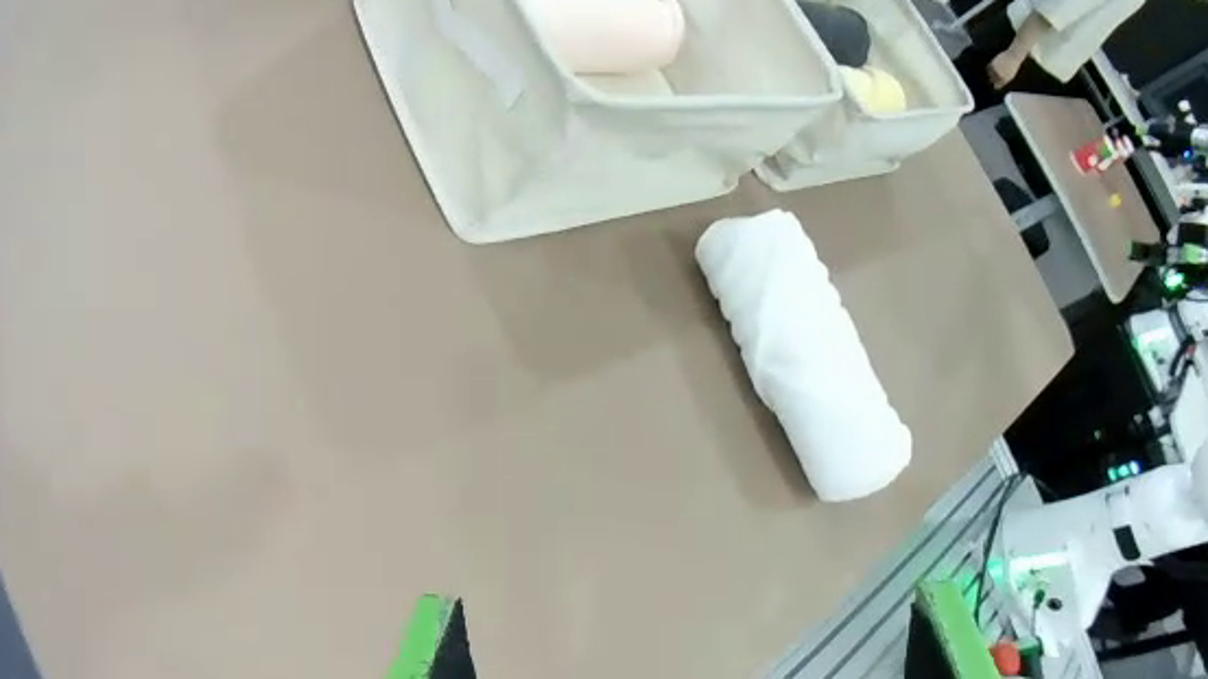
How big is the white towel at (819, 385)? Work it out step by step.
Physical span: about 20.7 cm
Opposite edges: (735, 219), (873, 492)
Span in the image = sqrt((873 - 735)^2 + (492 - 219)^2) = 306 px
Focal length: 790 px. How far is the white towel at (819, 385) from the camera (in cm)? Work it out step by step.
Distance from the camera = focal length * physical span / span in the image = 790 * 20.7 / 306 = 53.4 cm
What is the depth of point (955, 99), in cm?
79.3
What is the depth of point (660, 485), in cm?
47.9
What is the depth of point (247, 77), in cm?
38.8
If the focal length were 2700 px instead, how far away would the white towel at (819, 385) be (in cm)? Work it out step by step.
Distance from the camera = focal length * physical span / span in the image = 2700 * 20.7 / 306 = 182.6 cm
